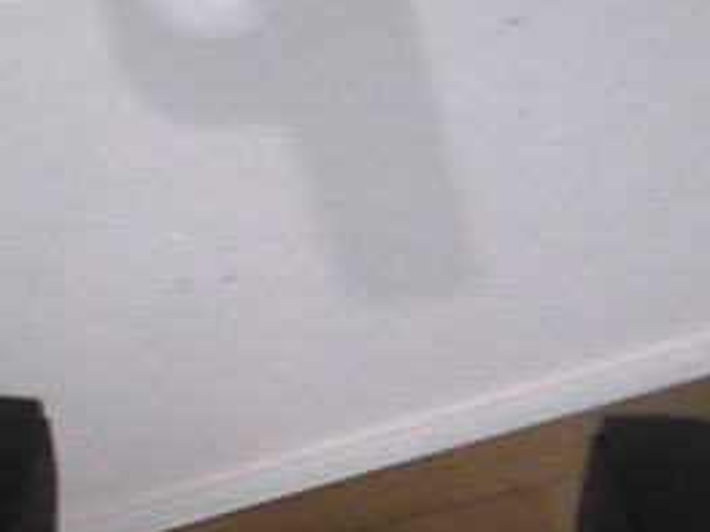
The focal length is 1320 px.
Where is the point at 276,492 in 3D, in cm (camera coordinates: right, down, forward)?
(-2.0, 5.7, 33.7)

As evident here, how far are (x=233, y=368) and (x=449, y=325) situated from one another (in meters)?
0.06

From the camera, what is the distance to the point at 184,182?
355 mm

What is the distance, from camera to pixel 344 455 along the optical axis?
0.34m

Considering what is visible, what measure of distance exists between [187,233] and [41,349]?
0.05m

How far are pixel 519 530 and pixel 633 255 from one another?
770mm

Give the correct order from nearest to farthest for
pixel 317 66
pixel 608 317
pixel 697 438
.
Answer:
pixel 697 438
pixel 608 317
pixel 317 66

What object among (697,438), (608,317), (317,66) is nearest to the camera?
(697,438)

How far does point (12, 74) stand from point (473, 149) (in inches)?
5.18

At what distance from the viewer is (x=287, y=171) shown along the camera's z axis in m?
0.35

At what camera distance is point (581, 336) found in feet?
1.09

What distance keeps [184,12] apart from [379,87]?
0.06 m

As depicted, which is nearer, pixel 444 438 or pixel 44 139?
pixel 444 438

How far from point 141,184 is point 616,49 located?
131 mm

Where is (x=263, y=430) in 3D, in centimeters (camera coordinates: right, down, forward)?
(-2.3, 4.2, 33.9)

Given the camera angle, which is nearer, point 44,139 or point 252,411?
point 252,411

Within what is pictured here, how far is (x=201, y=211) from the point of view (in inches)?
13.89

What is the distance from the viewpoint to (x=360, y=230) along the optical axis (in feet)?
1.13

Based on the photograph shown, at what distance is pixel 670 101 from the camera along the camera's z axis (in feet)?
1.11

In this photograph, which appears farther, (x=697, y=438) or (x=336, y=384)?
(x=336, y=384)

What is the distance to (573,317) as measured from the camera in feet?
1.09

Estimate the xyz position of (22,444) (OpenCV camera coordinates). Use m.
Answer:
(-0.027, 0.014, 0.107)

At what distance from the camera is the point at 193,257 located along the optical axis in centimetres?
35.0
